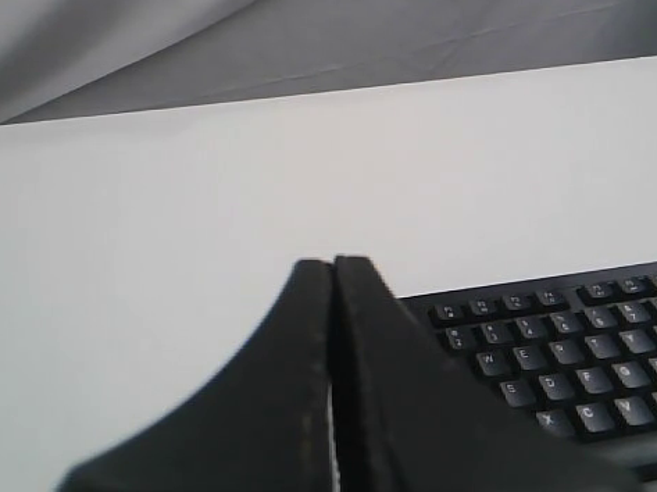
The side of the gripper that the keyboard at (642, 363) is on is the right.
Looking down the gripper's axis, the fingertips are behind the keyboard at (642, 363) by 176mm.
